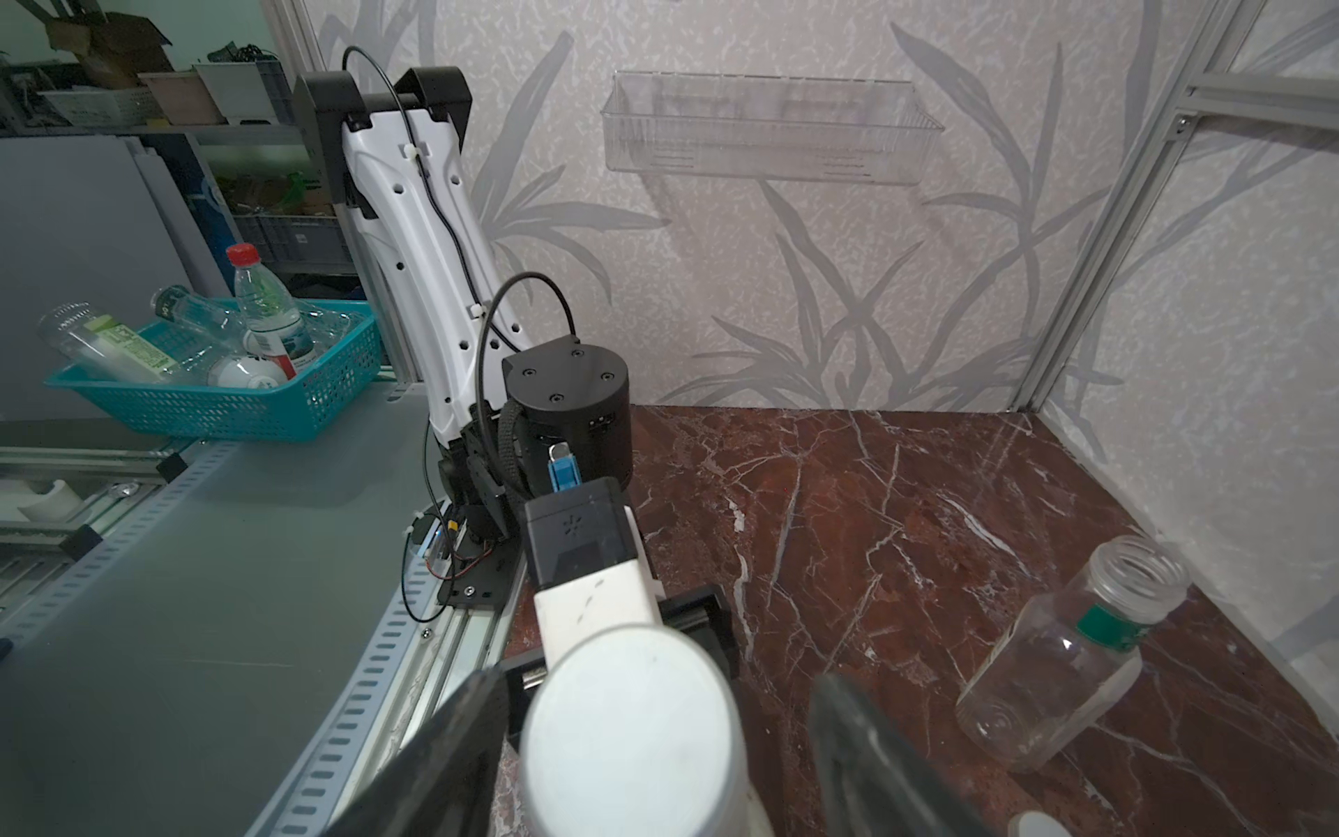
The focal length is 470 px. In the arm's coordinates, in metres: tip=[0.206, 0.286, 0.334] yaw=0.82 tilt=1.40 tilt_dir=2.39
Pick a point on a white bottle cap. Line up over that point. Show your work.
White bottle cap: at (630, 732)
Going straight down, the gripper lands at: (657, 691)
Gap right in the picture: about -0.005 m
Gap up in the picture: about -0.011 m
Picture right, in the arm's axes = (cos(yaw), sin(yaw)) = (cos(0.82), sin(0.82)) = (0.682, 0.731)
Picture up, in the arm's axes = (-sin(yaw), cos(yaw)) = (-0.731, 0.682)
Move = gap right * picture right + gap up * picture up = -0.005 * (0.682, 0.731) + (-0.011) * (-0.731, 0.682) = (0.005, -0.011) m
New position = tip + move = (0.206, 0.286) + (0.005, -0.011) = (0.211, 0.275) m
Distance to move = sqrt(0.005^2 + (-0.011)^2) = 0.012 m
Lined up before the move (within 0.02 m)? 0.012 < 0.02, so yes
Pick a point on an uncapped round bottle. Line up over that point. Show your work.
Uncapped round bottle: at (1065, 666)
Going straight down, the gripper lands at: (657, 691)
Gap right in the picture: about 0.266 m
Gap up in the picture: about 0.115 m
Picture right, in the arm's axes = (cos(yaw), sin(yaw)) = (cos(0.82), sin(0.82)) = (0.682, 0.731)
Picture up, in the arm's axes = (-sin(yaw), cos(yaw)) = (-0.731, 0.682)
Move = gap right * picture right + gap up * picture up = 0.266 * (0.682, 0.731) + 0.115 * (-0.731, 0.682) = (0.097, 0.273) m
New position = tip + move = (0.206, 0.286) + (0.097, 0.273) = (0.303, 0.559) m
Distance to move = sqrt(0.097^2 + 0.273^2) = 0.290 m
Lined up before the move (within 0.02 m)? 0.290 >= 0.02, so no
